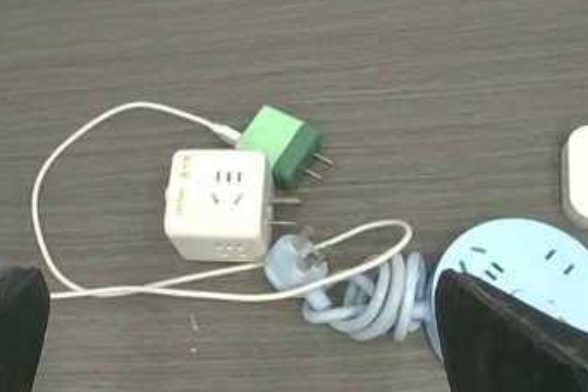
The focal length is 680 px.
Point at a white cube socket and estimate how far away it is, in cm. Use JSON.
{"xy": [217, 205], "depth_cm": 38.9}
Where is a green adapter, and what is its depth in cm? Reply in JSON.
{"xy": [277, 145], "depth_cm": 43.3}
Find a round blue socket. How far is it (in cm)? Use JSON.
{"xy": [530, 277], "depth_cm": 37.6}
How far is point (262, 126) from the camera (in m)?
0.442
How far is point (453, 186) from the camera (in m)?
0.436
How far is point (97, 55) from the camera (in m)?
0.516
